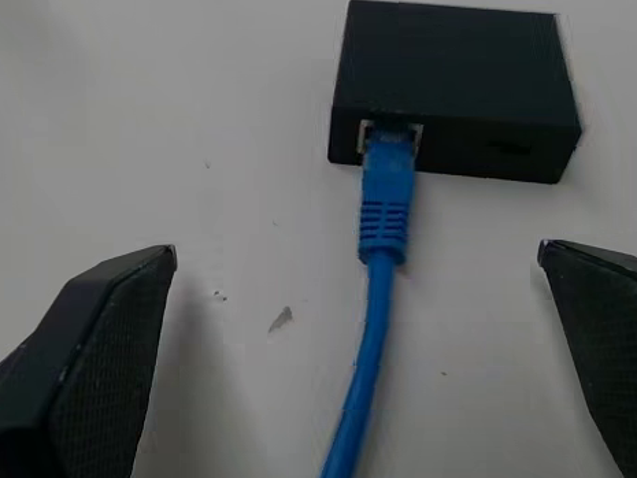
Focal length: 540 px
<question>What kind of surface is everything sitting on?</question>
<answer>It's a plain white or light grey surface with a few dark specks and marks.</answer>
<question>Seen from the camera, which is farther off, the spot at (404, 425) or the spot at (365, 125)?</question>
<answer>The spot at (365, 125)</answer>
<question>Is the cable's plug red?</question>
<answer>No, it's blue.</answer>
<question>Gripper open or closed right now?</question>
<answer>The gripper is open, with a wide gap between its fingers.</answer>
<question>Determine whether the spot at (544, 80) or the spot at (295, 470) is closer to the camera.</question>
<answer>The spot at (295, 470)</answer>
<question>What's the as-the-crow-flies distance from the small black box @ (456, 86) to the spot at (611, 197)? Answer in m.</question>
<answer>~0.047 meters</answer>
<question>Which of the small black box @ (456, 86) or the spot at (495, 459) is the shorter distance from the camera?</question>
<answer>The spot at (495, 459)</answer>
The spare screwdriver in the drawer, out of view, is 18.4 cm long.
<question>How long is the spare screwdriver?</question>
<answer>The spare screwdriver is 18.4 cm long.</answer>
